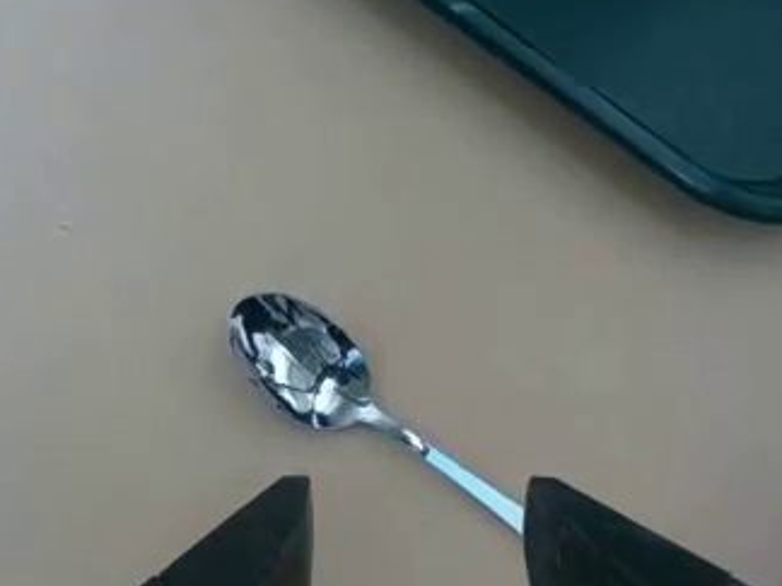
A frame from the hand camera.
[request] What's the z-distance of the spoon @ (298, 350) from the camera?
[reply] 10.2 inches
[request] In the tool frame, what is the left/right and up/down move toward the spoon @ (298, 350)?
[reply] Left by 1.1 inches, down by 1.0 inches
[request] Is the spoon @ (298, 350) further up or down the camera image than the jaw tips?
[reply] Up
